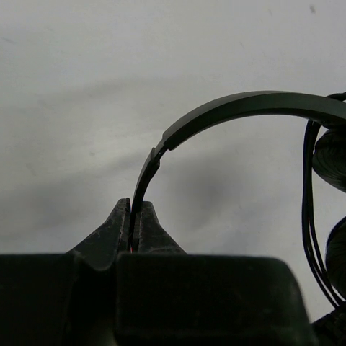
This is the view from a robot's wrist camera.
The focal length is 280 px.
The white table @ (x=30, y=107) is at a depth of 23.3 cm.
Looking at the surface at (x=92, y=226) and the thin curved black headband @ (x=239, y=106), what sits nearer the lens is the thin curved black headband @ (x=239, y=106).
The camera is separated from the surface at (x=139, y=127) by 26.4 cm.
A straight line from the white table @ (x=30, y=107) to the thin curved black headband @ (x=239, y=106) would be 19.3 cm long.
